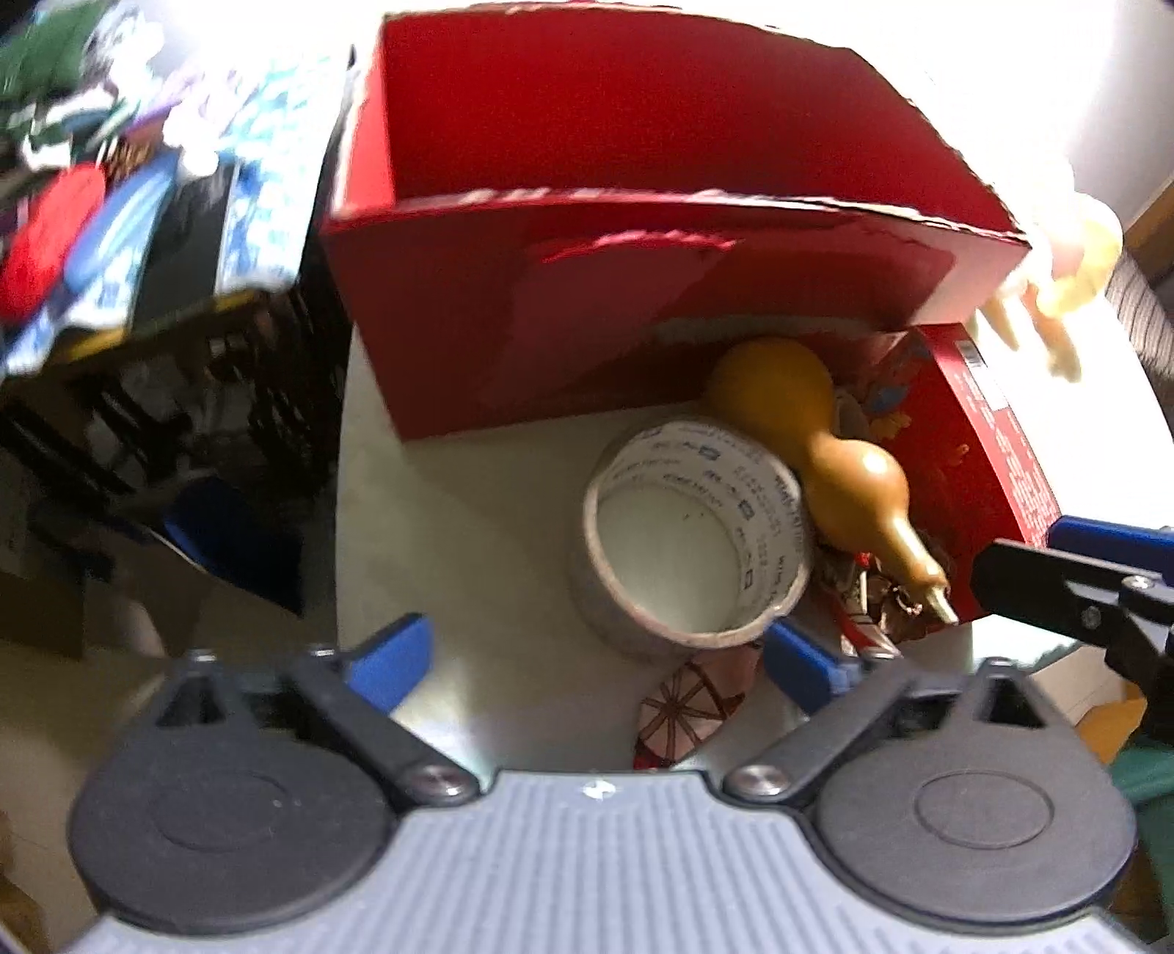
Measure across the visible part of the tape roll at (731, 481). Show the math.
Actual span ≈ 8.4 cm
Opposite edges: (664, 423), (708, 648)
Apparent span = sqrt((708 - 664)^2 + (648 - 423)^2) = 229 px
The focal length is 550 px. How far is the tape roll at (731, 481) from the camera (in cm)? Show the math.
Distance from the camera = focal length * actual span / apparent span = 550 * 8.4 / 229 = 20.2 cm
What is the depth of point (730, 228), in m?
0.16
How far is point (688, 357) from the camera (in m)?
0.23
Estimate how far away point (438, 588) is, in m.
0.22
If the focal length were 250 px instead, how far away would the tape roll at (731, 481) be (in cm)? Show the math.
Distance from the camera = focal length * actual span / apparent span = 250 * 8.4 / 229 = 9.2 cm
